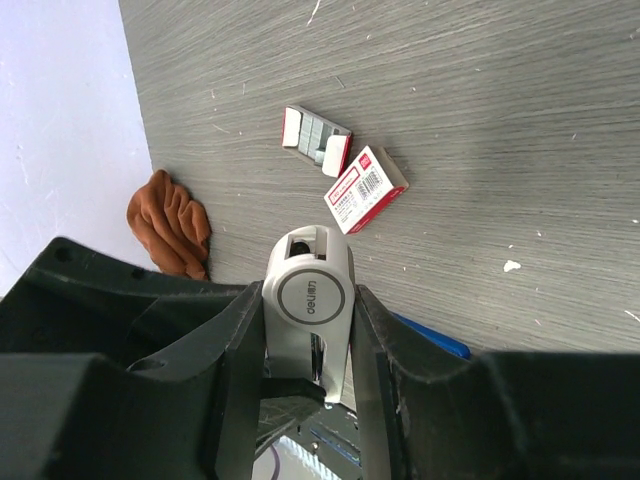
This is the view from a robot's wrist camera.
the red-and-white cardboard box at pixel [370, 184] - width (centimetres)	4
distance from camera to the red-and-white cardboard box at pixel [370, 184] (centimetres)	29
